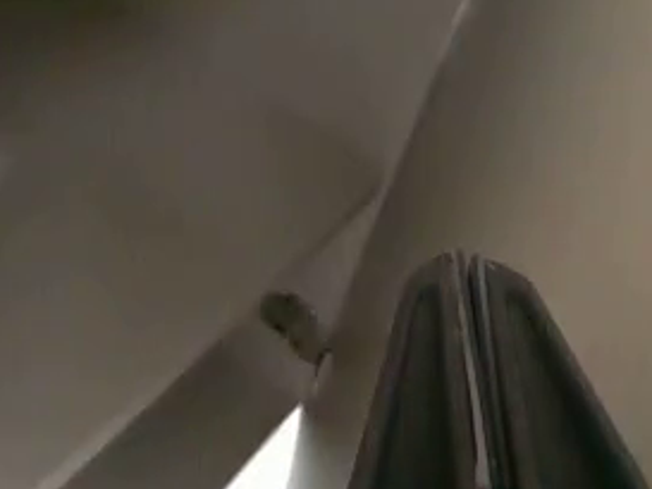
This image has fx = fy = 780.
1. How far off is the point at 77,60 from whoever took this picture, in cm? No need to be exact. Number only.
51
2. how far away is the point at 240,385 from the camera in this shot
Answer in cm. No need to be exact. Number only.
70
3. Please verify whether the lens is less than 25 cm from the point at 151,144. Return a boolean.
false
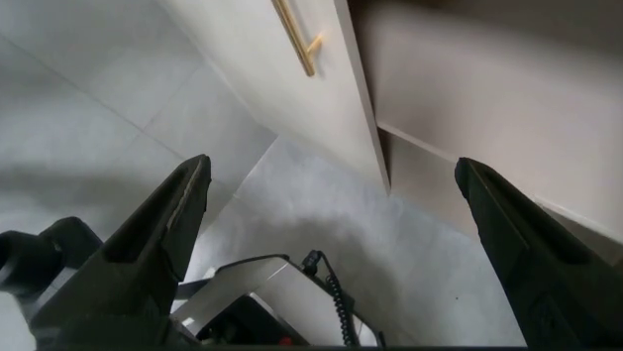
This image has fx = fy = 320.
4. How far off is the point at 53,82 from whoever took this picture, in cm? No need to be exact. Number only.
52
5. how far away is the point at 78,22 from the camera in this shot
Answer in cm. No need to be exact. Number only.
50
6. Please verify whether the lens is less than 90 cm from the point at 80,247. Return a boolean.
true
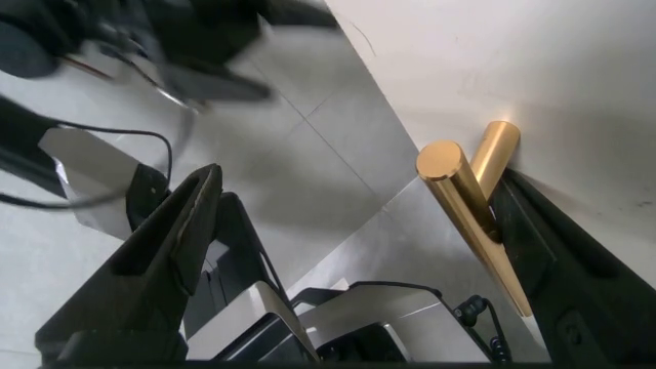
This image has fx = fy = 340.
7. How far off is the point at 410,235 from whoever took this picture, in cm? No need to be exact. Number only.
87
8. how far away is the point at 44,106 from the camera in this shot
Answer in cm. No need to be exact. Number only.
52
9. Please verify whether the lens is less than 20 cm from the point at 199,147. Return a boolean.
false
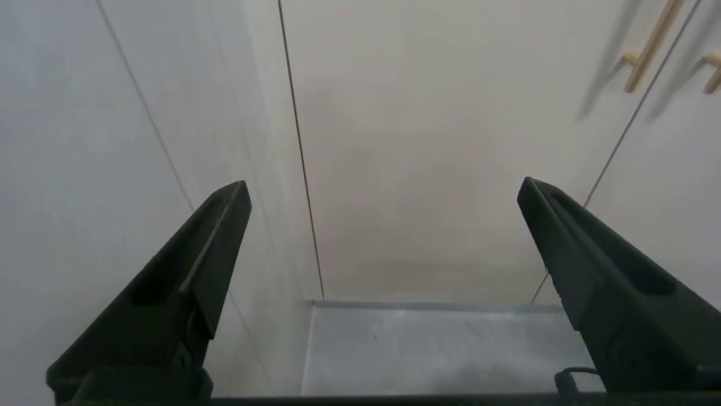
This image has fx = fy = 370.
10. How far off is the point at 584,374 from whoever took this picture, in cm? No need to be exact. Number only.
72
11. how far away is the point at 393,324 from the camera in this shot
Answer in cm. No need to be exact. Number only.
78
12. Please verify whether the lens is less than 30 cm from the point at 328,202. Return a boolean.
false
